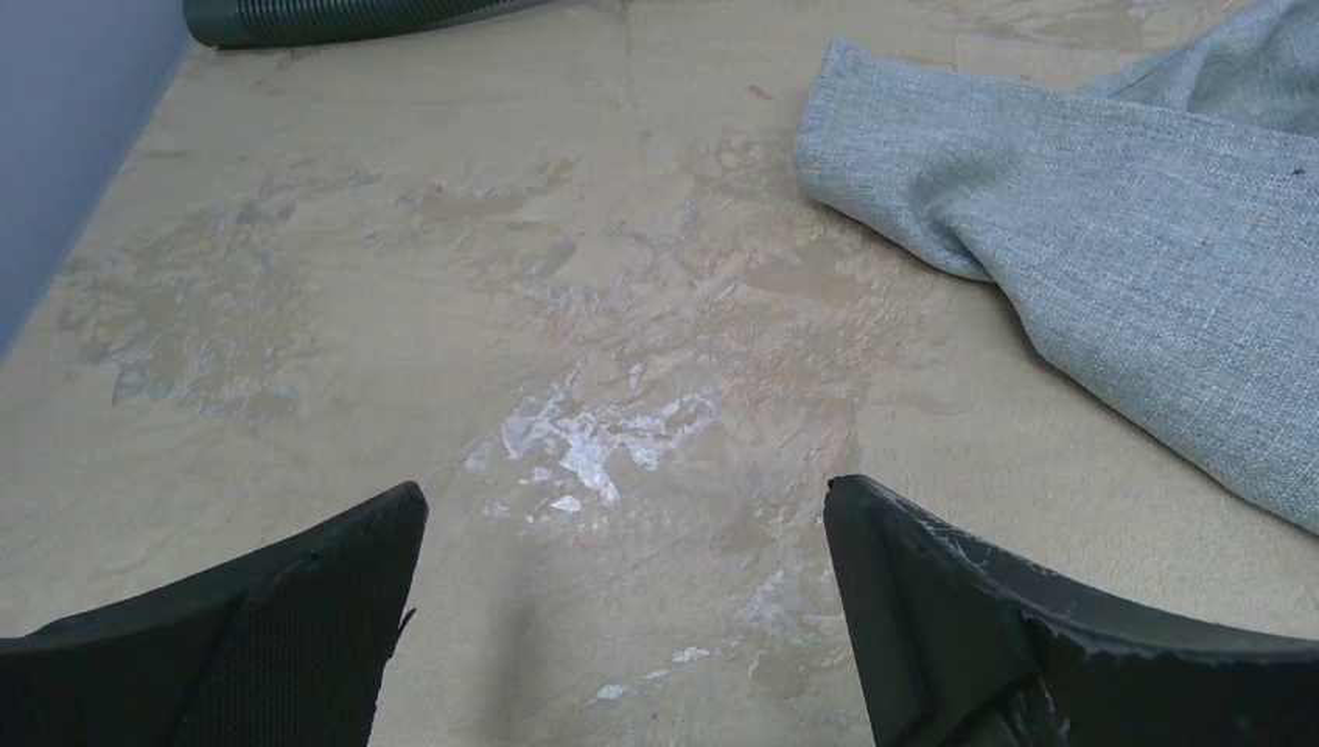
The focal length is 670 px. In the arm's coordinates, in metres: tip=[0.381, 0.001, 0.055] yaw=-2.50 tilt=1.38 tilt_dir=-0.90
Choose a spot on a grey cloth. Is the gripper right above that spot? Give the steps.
Grey cloth: at (1114, 198)
Spot straight below the gripper: (659, 552)
Gap right in the picture ≈ 0.142 m
Gap up in the picture ≈ 0.097 m
Picture right, in the arm's axes = (cos(yaw), sin(yaw)) = (cos(-2.50), sin(-2.50)) = (-0.801, -0.598)
Picture up, in the arm's axes = (-sin(yaw), cos(yaw)) = (0.598, -0.801)
Move = gap right × picture right + gap up × picture up = 0.142 × (-0.801, -0.598) + 0.097 × (0.598, -0.801) = (-0.056, -0.163) m
Target = tip + move = (0.381, 0.001) + (-0.056, -0.163) = (0.325, -0.162) m
Distance to move = √((-0.056)² + (-0.163)²) = 0.172 m
Lined up (within 0.02 m)? 0.172 ≥ 0.02, so no
